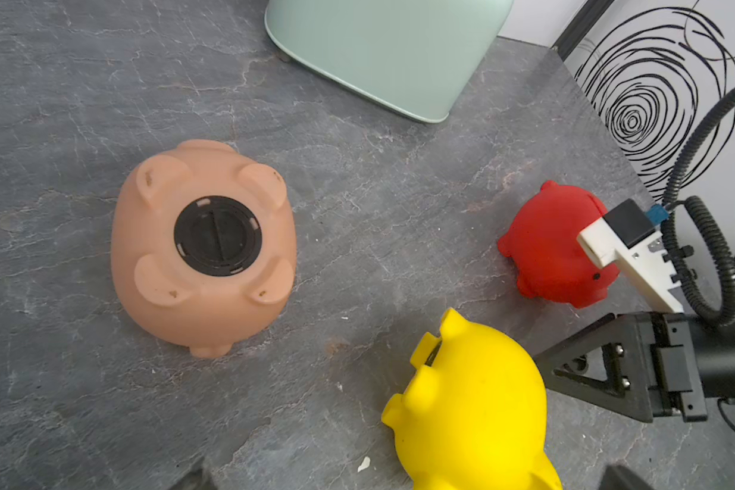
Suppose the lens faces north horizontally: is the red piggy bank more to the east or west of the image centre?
east
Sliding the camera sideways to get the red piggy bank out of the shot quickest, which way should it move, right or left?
left
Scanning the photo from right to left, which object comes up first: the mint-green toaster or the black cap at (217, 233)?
the mint-green toaster
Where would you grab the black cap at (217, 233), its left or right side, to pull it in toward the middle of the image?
right
